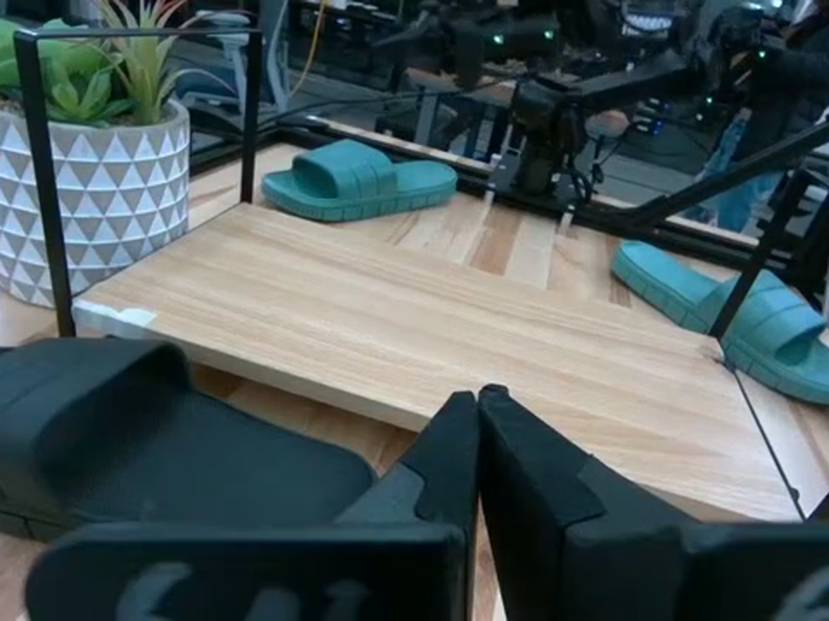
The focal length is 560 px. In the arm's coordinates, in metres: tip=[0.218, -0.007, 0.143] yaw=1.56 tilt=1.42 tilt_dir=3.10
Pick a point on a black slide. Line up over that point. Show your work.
Black slide: at (38, 439)
Where the gripper would land: below the image
Offset right in the image ≈ -0.134 m
Offset up in the image ≈ 0.074 m
Image right, in the arm's axes = (cos(yaw), sin(yaw)) = (cos(1.56), sin(1.56)) = (0.011, 1.000)
Image up, in the arm's axes = (-sin(yaw), cos(yaw)) = (-1.000, 0.011)
Move = offset right · image right + offset up · image up = -0.134 · (0.011, 1.000) + 0.074 · (-1.000, 0.011) = (-0.075, -0.133) m
New position = tip + move = (0.218, -0.007) + (-0.075, -0.133) = (0.143, -0.140) m
Length of the move = √((-0.075)² + (-0.133)²) = 0.153 m
Lined up to begin with (within 0.02 m)? 0.153 ≥ 0.02, so no
